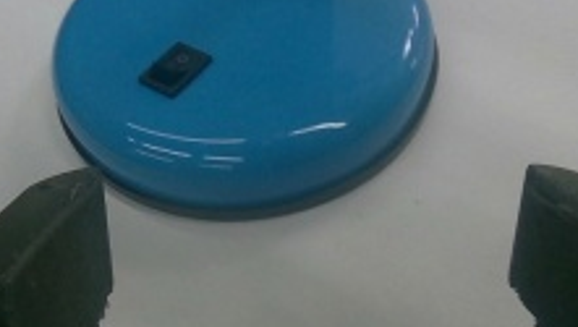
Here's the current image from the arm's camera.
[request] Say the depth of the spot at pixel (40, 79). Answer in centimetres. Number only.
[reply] 22.6
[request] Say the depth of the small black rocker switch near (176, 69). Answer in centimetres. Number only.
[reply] 18.9
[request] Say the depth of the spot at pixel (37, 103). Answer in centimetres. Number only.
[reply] 21.8
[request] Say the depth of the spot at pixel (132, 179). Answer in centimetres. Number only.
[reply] 18.2
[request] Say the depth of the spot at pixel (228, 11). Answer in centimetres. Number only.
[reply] 20.6
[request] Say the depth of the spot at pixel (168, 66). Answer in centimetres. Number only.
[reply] 19.0
